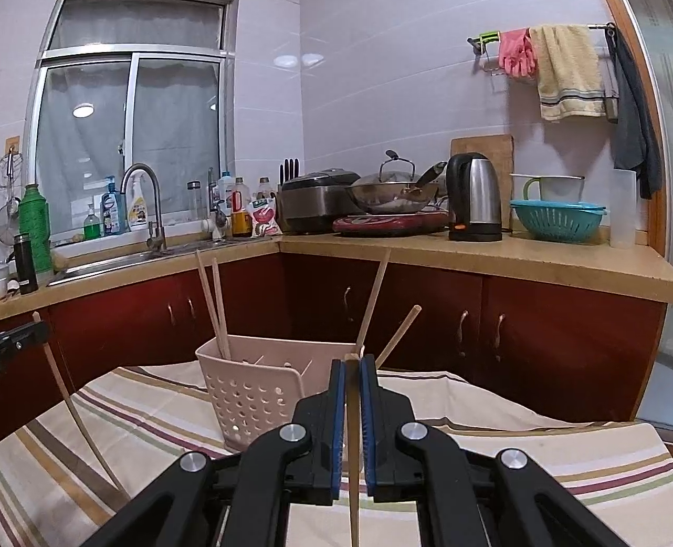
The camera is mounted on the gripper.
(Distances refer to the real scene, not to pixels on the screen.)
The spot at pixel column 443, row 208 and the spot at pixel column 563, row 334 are 676 millimetres apart.
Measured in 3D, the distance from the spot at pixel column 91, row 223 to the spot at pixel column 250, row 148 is 891 millimetres.
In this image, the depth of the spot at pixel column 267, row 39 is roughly 1519 millimetres.
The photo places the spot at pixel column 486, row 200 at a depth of 729 millimetres.
